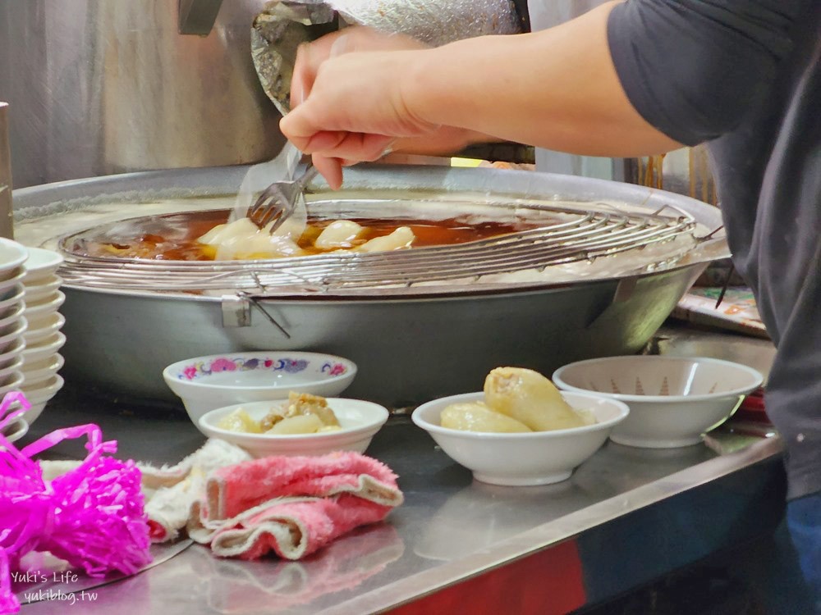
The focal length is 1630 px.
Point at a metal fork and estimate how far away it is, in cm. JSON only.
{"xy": [279, 200], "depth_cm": 168.9}
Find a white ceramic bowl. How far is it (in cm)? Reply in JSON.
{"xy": [522, 447], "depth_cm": 114.5}
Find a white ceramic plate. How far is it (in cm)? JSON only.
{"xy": [303, 444], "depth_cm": 113.9}
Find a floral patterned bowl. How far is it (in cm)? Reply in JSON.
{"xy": [254, 378], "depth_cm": 129.0}
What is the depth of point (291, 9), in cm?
207.1
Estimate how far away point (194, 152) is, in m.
2.292
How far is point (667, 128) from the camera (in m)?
1.046
